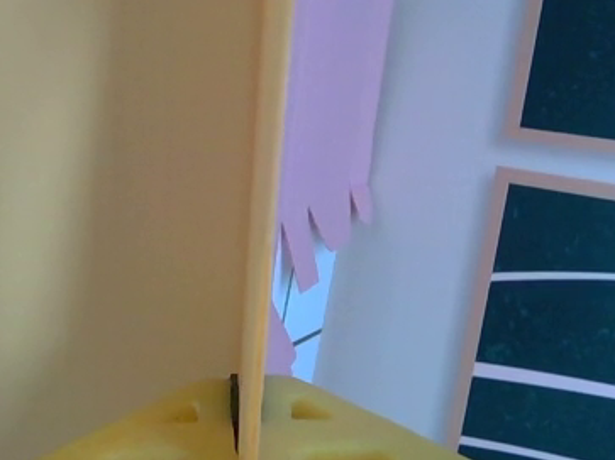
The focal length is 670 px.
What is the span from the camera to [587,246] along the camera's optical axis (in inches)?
20.19

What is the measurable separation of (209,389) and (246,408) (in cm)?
1.3

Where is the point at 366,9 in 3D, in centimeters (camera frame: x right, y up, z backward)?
(4.1, 15.4, -46.2)

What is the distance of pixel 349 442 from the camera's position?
75 millimetres

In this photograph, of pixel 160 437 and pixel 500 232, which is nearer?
pixel 160 437

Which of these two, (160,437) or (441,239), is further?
(441,239)

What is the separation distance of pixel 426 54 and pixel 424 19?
0.029 metres

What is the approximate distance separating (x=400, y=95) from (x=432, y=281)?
5.91 inches

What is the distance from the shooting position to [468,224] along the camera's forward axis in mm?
534

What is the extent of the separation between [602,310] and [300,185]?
254mm

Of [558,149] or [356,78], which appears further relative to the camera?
[558,149]

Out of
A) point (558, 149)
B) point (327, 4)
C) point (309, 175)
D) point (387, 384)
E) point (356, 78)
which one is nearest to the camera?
point (327, 4)

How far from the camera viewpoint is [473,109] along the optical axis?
1.746 ft

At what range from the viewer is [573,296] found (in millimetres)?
516

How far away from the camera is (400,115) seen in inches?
21.50

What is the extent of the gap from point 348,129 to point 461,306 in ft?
0.552

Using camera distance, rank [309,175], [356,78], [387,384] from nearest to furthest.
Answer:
[309,175]
[356,78]
[387,384]

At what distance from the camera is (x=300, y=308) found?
46.4 cm

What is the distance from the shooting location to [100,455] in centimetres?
7.0

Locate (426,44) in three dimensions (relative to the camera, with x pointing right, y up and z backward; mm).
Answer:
(95, 149, -540)

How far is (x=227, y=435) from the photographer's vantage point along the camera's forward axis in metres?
0.075

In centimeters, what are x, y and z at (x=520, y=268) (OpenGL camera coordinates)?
(15.8, -2.7, -52.5)

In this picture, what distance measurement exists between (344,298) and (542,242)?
15.7cm
